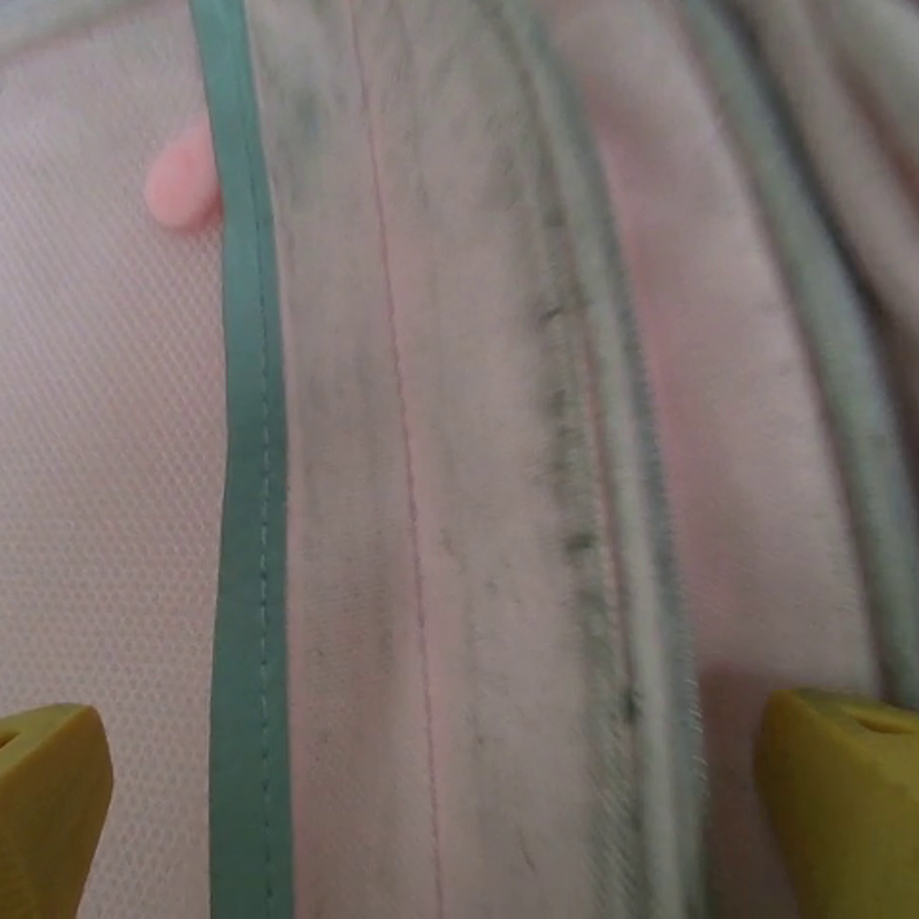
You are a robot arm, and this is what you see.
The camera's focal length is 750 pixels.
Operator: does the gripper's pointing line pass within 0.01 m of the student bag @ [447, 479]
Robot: no
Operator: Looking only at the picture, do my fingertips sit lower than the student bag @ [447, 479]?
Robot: Yes.
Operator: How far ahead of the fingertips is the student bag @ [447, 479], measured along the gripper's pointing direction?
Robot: Still 25 mm.
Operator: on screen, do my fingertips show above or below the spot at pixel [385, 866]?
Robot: In the photo, the fingertips are above the spot at pixel [385, 866].
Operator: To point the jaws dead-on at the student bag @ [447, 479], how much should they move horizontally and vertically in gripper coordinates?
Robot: You'd move 3 mm right and 22 mm up.
